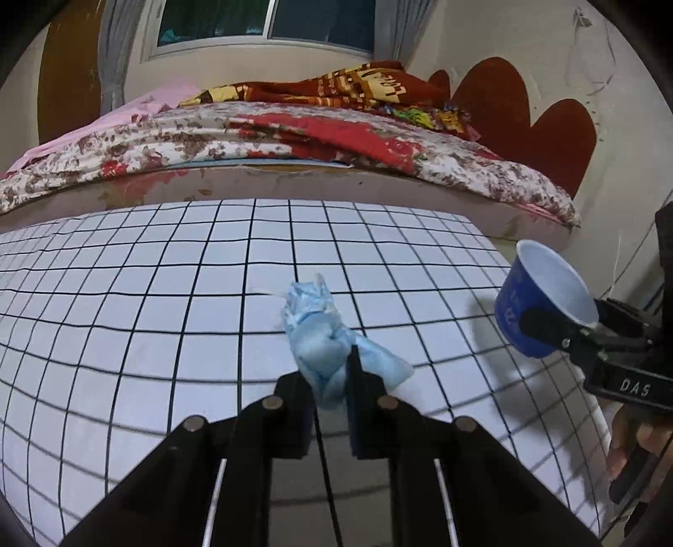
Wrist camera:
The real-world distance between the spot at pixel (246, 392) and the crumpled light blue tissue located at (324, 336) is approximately seventy-eight millimetres.
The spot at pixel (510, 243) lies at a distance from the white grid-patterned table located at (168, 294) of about seven hundred seventy-two millimetres.
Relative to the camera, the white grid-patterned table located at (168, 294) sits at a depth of one hundred eighty-six millimetres.
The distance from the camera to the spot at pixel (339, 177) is three hundred eighty millimetres.
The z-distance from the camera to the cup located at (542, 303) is one hundred thirteen millimetres.
